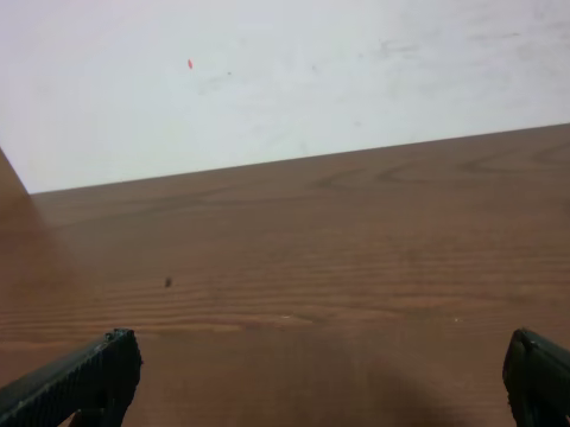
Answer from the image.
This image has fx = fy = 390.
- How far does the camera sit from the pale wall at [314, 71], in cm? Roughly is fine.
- Approximately 54 centimetres.
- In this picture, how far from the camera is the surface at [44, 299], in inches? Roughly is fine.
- Estimated at 17 inches.
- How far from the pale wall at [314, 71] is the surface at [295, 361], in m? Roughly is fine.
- The distance is about 0.40 metres.
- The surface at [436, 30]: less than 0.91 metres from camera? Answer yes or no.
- yes
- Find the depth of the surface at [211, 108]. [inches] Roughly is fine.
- Estimated at 23 inches.
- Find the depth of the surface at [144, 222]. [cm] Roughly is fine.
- About 54 centimetres from the camera.
